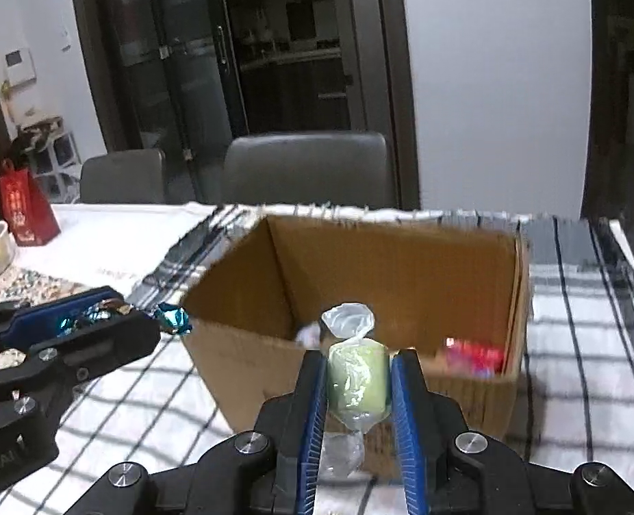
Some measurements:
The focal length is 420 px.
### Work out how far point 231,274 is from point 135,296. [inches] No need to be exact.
about 13 in

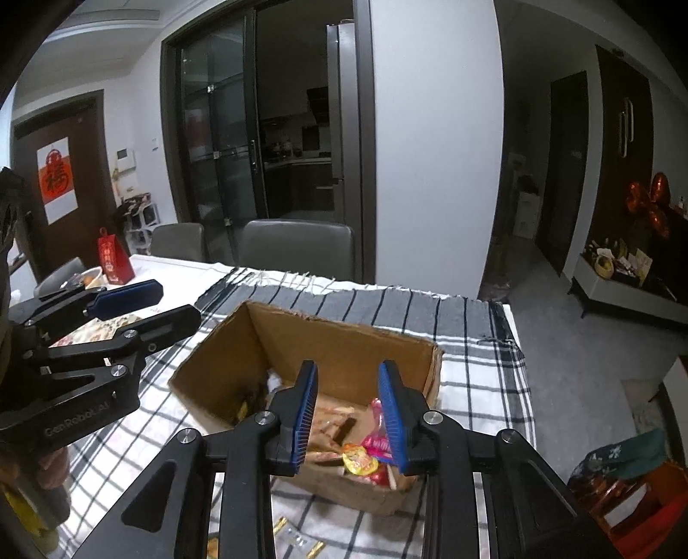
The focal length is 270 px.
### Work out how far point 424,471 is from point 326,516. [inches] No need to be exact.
about 10 in

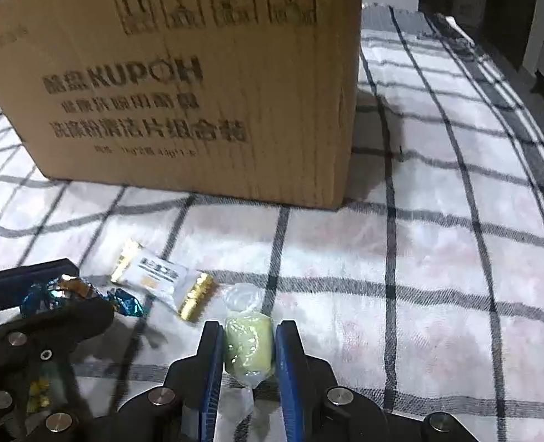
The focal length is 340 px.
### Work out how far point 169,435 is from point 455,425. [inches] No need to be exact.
about 3 in

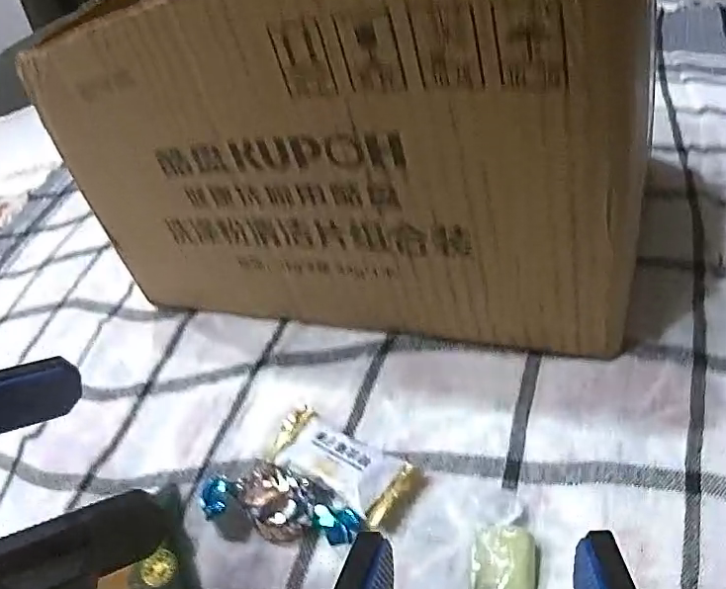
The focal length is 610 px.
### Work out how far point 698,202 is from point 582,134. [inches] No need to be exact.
about 6 in

